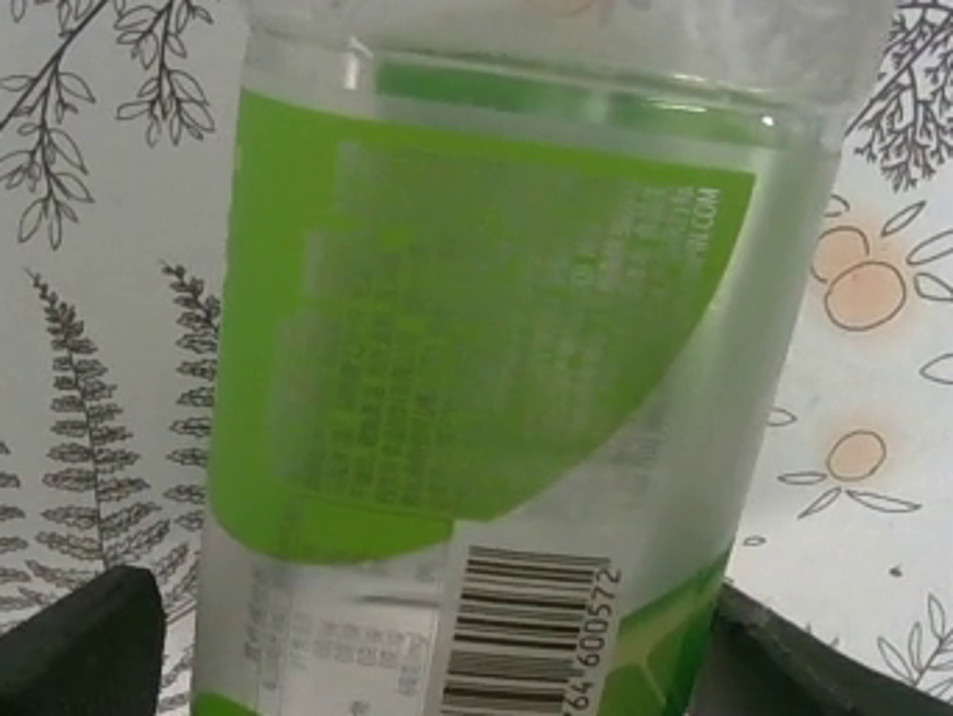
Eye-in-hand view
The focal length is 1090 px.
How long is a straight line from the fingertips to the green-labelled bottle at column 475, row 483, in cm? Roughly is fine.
Approximately 6 centimeters.
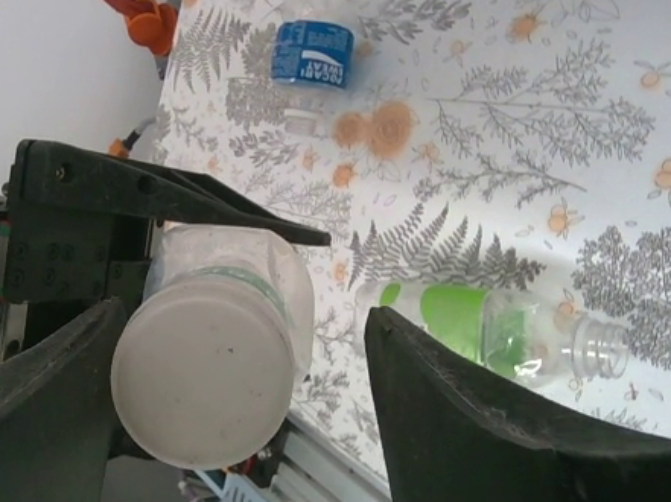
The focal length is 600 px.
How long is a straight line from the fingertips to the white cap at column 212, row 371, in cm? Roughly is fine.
Approximately 3 centimeters.
